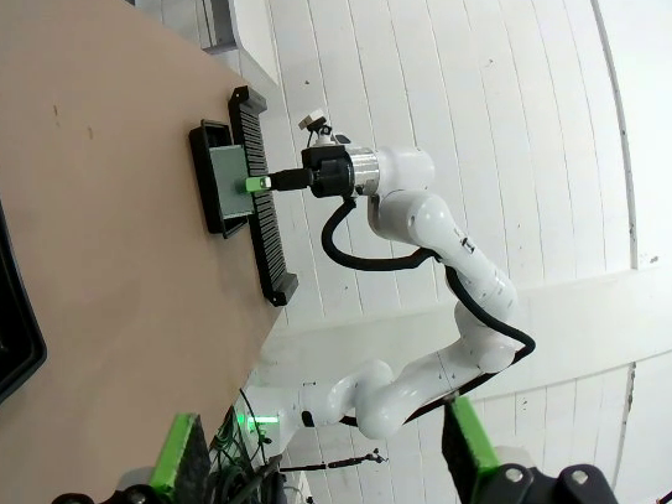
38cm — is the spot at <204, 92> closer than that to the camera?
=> nope
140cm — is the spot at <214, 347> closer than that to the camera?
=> yep
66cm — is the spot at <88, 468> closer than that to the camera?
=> yep
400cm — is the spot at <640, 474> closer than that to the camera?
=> yep
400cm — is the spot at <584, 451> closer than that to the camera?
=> yep
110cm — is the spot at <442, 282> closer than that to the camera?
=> nope
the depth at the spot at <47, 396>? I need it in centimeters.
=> 27.3cm
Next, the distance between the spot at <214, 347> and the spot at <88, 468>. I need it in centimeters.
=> 34.2cm
